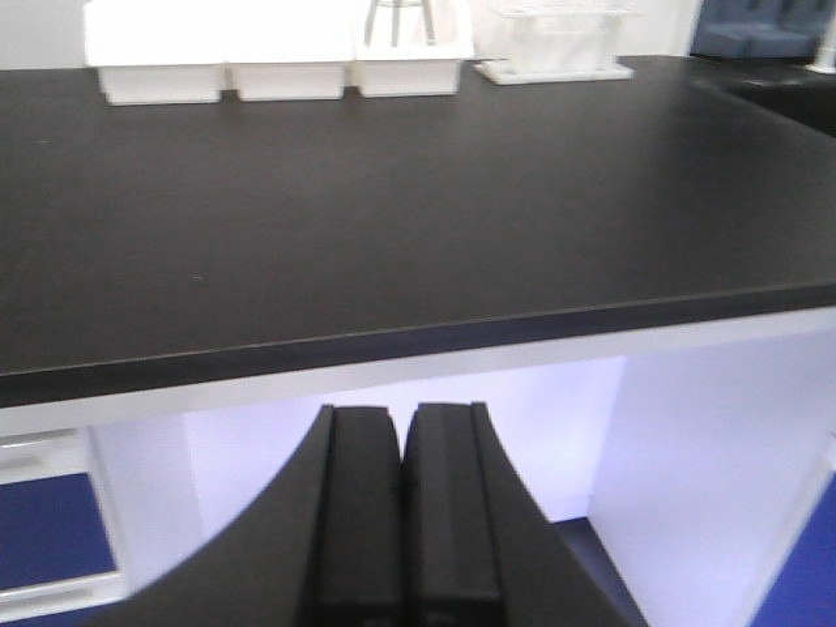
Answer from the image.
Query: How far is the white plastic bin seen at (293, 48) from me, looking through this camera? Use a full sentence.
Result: The distance between the lens and the white plastic bin seen at (293, 48) is 82.1 centimetres.
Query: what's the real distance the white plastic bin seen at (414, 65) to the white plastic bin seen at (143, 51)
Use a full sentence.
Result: The distance of the white plastic bin seen at (414, 65) from the white plastic bin seen at (143, 51) is about 34.0 centimetres.
